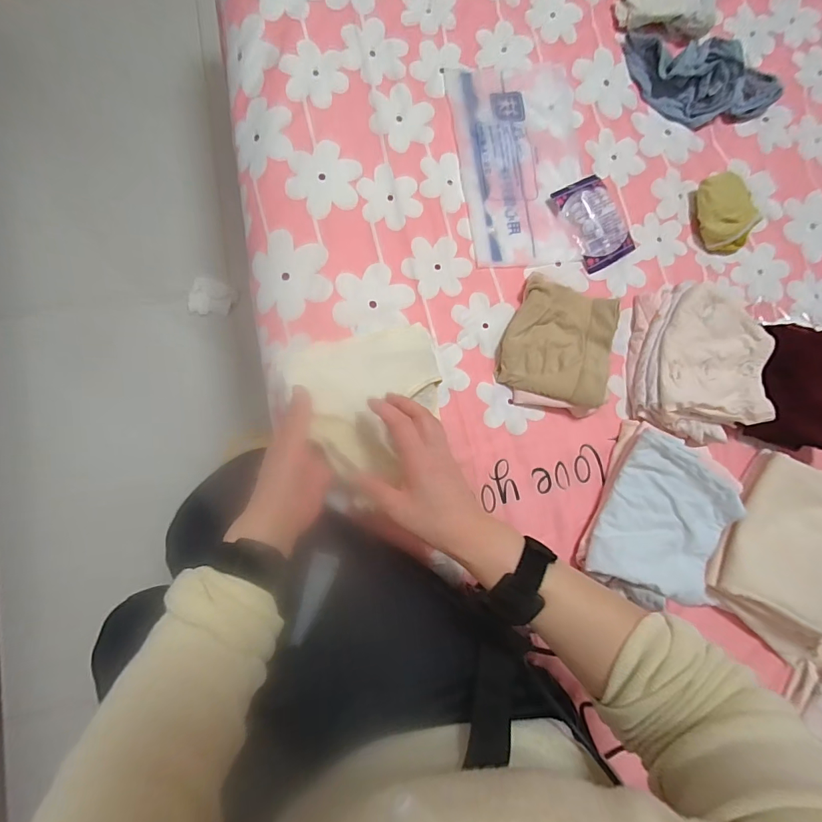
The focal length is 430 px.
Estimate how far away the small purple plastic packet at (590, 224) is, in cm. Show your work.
Opposite edges: (571, 184), (616, 262)
Actual span ≈ 11.4 cm
Apparent span = √((616 - 571)² + (262 - 184)²) = 90 px
Distance from the camera = focal length × actual span / apparent span = 430 × 11.4 / 90 = 54.5 cm
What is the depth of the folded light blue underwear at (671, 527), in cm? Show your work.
Opposite edges: (699, 447), (641, 605)
Actual span ≈ 18.5 cm
Apparent span = √((699 - 641)² + (605 - 447)²) = 168 px
Distance from the camera = focal length × actual span / apparent span = 430 × 18.5 / 168 = 47.4 cm
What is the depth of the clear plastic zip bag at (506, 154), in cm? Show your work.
Opposite edges: (508, 67), (533, 266)
Actual span ≈ 25.5 cm
Apparent span = √((533 - 508)² + (266 - 67)²) = 201 px
Distance from the camera = focal length × actual span / apparent span = 430 × 25.5 / 201 = 54.6 cm
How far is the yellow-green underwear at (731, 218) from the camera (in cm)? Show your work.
Opposite edges: (727, 171), (727, 255)
Actual span ≈ 11.0 cm
Apparent span = 255 - 171 = 84 px
Distance from the camera = focal length × actual span / apparent span = 430 × 11.0 / 84 = 56.3 cm
